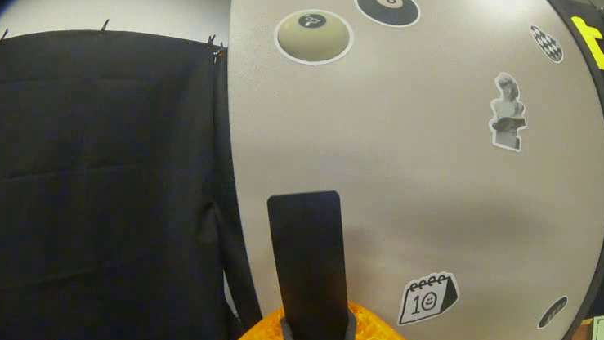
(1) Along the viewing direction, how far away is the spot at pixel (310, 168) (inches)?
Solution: about 6.1 in
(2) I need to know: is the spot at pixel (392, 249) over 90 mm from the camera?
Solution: yes
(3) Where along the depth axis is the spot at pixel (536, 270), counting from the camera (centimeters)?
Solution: about 13.6 cm
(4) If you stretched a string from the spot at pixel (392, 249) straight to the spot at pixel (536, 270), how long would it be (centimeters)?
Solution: about 14.7 cm
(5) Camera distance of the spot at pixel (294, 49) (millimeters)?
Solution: about 163 mm
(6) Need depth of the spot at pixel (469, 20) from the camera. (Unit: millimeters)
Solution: about 151 mm
